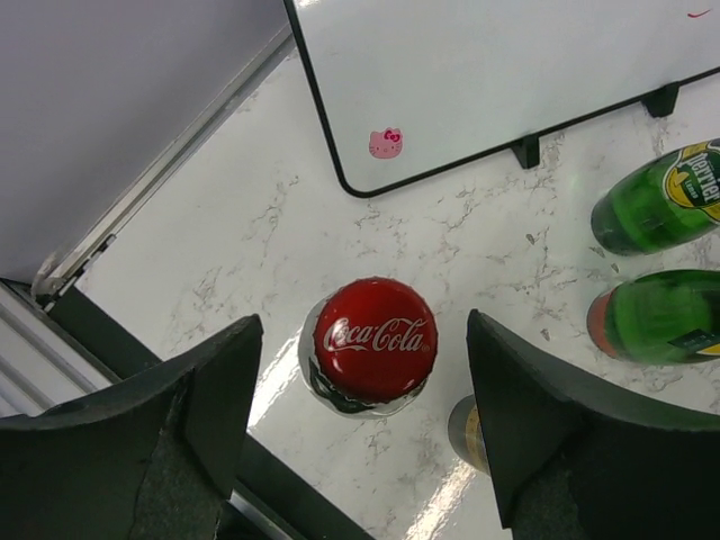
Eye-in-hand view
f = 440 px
Query: Relative to the camera, is the spot at pixel column 290, row 435 nearer than the spot at pixel column 702, row 203?
Result: No
Query: camera to the spot at pixel column 573, row 45 distance pls
Answer in mm.
Result: Roughly 349 mm
Query: How far away does the spot at pixel column 615, row 375 sit from the point where this was shot? Answer in mm.
Result: Roughly 374 mm
